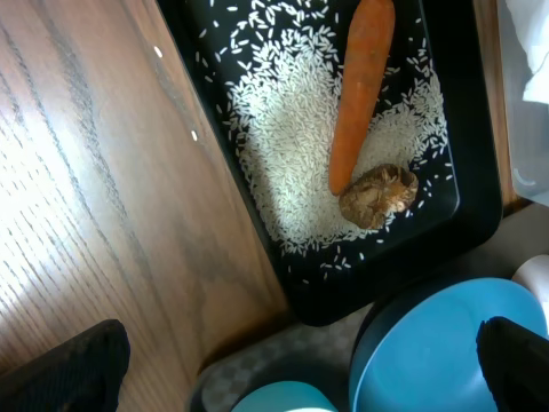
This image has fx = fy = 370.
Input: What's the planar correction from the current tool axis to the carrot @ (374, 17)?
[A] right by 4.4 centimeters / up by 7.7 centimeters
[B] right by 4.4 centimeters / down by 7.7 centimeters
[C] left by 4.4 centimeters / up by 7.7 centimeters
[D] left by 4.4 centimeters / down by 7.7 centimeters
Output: [A] right by 4.4 centimeters / up by 7.7 centimeters
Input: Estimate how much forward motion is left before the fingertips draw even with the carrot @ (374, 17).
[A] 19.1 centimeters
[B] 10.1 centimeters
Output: [A] 19.1 centimeters
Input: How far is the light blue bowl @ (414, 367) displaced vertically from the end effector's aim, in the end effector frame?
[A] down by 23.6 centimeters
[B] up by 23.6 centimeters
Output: [A] down by 23.6 centimeters
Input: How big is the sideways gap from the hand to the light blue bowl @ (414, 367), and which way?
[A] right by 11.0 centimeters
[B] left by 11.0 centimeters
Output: [A] right by 11.0 centimeters
